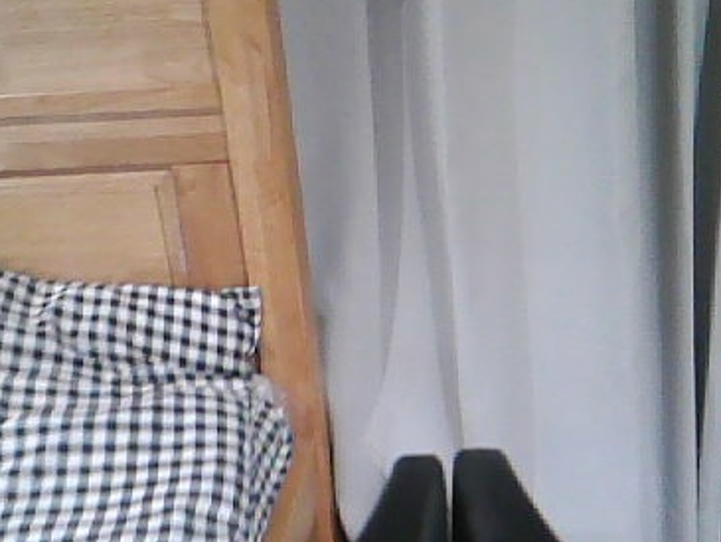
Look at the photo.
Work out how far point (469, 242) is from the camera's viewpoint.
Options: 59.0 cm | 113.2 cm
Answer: 113.2 cm
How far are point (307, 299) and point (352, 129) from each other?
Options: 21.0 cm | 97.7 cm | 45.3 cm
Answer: 21.0 cm
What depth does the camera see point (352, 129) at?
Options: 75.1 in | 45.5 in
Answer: 45.5 in
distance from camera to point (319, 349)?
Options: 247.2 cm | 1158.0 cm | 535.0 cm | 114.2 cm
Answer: 114.2 cm
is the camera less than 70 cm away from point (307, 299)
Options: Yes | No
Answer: No
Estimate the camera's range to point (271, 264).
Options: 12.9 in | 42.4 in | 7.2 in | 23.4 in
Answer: 42.4 in
